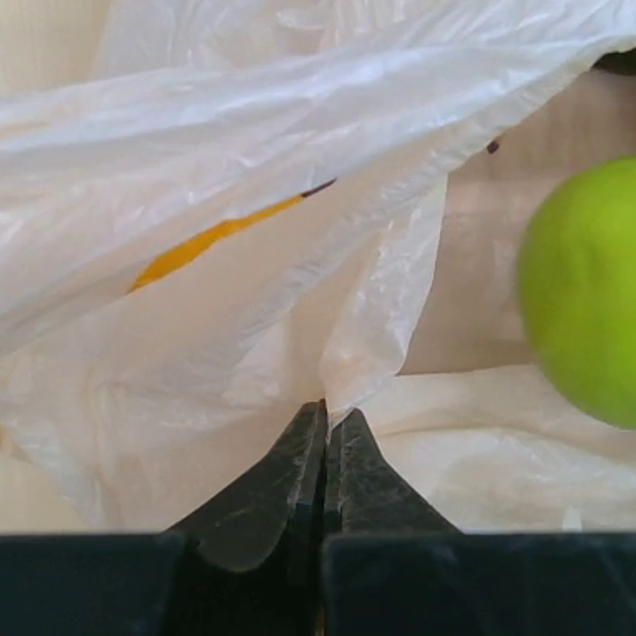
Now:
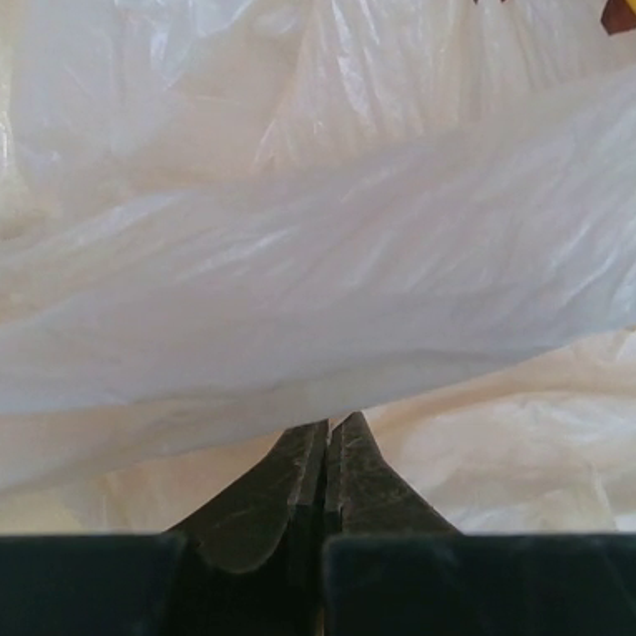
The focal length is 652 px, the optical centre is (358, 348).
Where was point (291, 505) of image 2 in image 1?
on the gripper
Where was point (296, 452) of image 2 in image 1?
on the gripper
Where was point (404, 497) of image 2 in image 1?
on the gripper
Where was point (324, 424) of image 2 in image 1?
on the gripper
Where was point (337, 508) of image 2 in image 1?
on the gripper
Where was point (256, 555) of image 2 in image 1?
on the gripper
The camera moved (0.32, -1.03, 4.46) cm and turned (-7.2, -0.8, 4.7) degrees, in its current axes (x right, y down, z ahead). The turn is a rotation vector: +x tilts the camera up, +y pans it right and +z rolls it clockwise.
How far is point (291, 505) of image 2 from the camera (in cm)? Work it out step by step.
Same point in image 1: it moves with the camera, so can't triangulate
Depth ~ 8.7 cm
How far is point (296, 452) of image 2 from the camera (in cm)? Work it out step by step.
Same point in image 1: it moves with the camera, so can't triangulate
Depth ~ 11.1 cm
